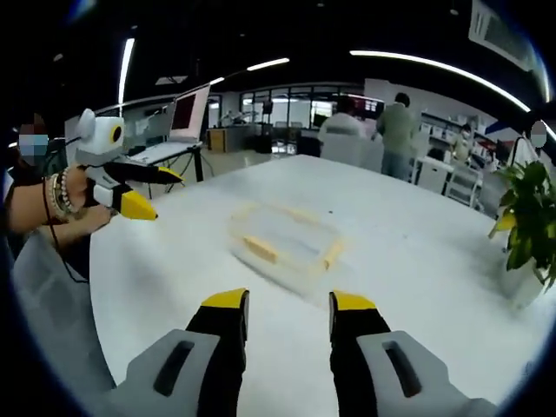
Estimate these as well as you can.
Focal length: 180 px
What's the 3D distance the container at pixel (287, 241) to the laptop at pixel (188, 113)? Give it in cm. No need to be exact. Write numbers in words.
Sixty-nine centimetres

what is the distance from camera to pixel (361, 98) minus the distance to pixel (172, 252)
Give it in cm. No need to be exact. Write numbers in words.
Two hundred nineteen centimetres

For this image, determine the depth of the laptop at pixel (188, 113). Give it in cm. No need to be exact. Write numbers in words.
Sixty-three centimetres

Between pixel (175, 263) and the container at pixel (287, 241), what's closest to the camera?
Pixel (175, 263)

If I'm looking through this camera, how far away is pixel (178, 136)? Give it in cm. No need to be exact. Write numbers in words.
Sixty-nine centimetres

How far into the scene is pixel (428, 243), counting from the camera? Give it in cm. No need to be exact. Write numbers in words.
Thirty-six centimetres

